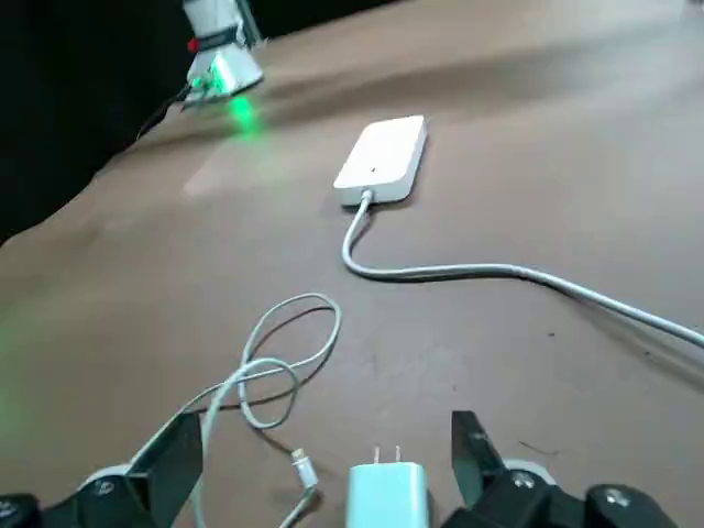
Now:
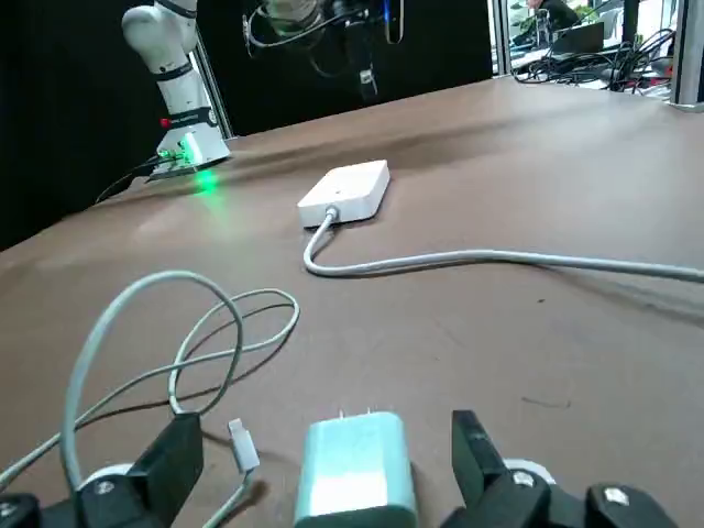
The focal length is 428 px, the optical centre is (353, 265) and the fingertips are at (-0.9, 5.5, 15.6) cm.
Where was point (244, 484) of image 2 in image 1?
[306, 496]
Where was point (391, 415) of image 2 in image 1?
[415, 465]
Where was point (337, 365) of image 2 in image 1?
[373, 388]
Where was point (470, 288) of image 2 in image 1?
[492, 310]
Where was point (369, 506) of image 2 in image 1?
out of view
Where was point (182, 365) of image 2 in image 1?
[247, 378]
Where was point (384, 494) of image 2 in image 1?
out of view
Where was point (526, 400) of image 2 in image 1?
[523, 444]
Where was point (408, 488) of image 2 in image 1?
[425, 526]
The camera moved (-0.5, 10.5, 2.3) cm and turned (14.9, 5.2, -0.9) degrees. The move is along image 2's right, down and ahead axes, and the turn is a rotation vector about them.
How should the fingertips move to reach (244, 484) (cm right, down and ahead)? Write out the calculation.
Same point in image 1: (306, 496)
Lens distortion: small
With the camera's turn undone = (306, 496) rotated by (-14.9, -5.2, 0.9) degrees = (246, 672)
Disparity in y = 672 - 484 = 188 px
Pixels from centre = 672 - 265 = 407 px
Depth = (focal length · move down - pixels from centre · move ahead) / disparity = (428 · 10.5 - 407 · 2.3) / 188 = (4494 - 936.1) / 188 = 3557.9 / 188 = 18.9 cm
Right of the camera ≈ -4.9 cm
Down from the camera ≈ 9.8 cm
From the fingertips = (right, down, depth) - fingertips = (-4.9, 9.8, 18.9) - (-0.9, 5.5, 15.6) = (-4.0, 4.3, 3.3) cm
Between the fingers? no
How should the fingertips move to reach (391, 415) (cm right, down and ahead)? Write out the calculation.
Same point in image 1: (415, 465)
Lens distortion: small
With the camera's turn undone = (415, 465) rotated by (-14.9, -5.2, 0.9) degrees = (378, 621)
Disparity in y = 621 - 415 = 206 px
Pixels from centre = 621 - 265 = 356 px
Depth = (focal length · move down - pixels from centre · move ahead) / disparity = (428 · 10.5 - 356 · 2.3) / 206 = (4494 - 818.8) / 206 = 3675.2 / 206 = 17.8 cm
Right of the camera = (x - centre x) · depth / focal length = (391 - 353) · 17.8 / 428 = 1.6 cm
Down from the camera = (y - centre y) · depth / focal length = (415 - 265) · 17.8 / 428 = 6.2 cm
From the fingertips = (right, down, depth) - fingertips = (1.6, 6.2, 17.8) - (-0.9, 5.5, 15.6) = (2.5, 0.7, 2.2) cm
Between the fingers? no
